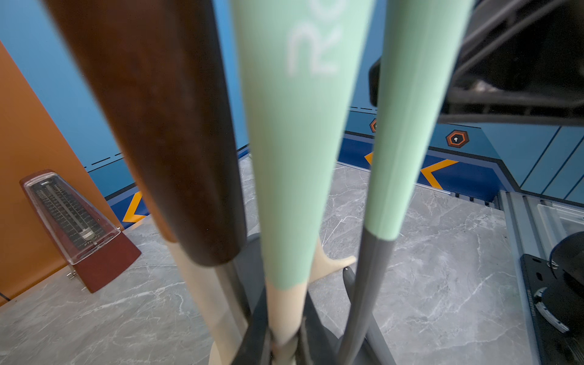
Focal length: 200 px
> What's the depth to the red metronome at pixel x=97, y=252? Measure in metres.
about 0.364 m
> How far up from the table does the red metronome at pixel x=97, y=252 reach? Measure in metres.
about 0.193 m
